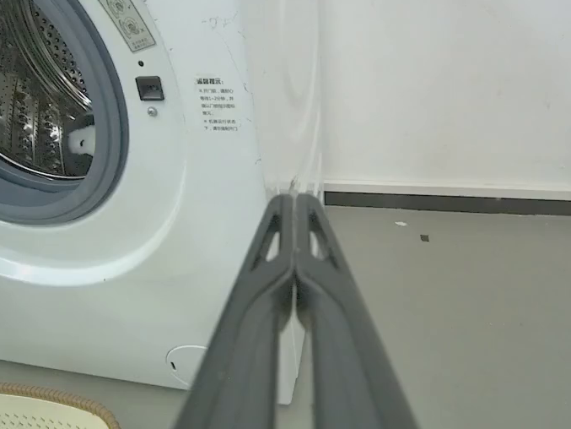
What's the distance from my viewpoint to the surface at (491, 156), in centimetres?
86.8
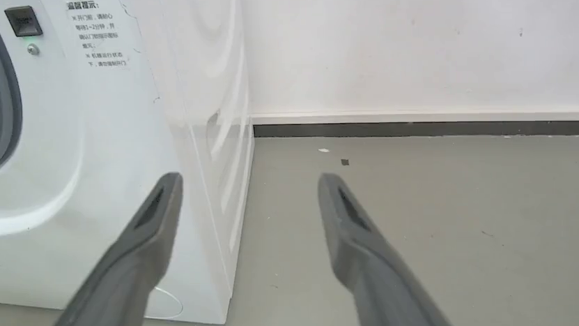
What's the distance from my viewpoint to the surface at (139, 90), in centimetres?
25.3
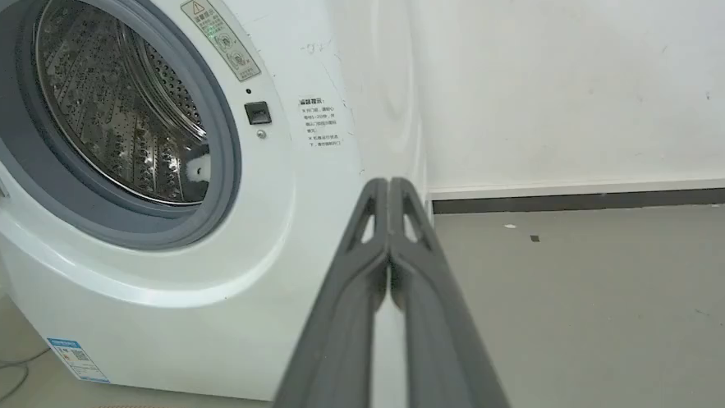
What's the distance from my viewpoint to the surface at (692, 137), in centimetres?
78.0
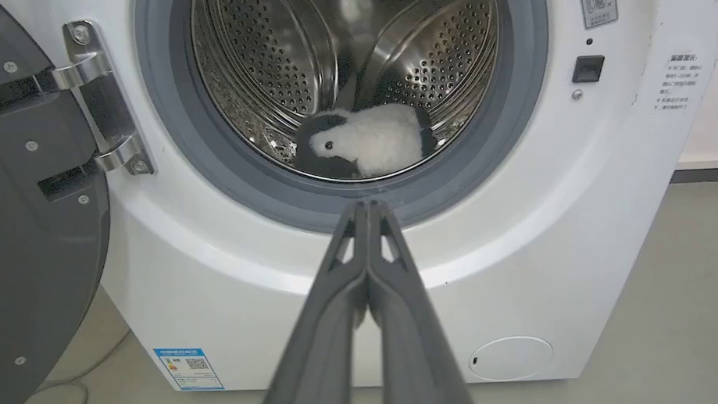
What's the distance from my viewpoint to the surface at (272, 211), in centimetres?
41.2
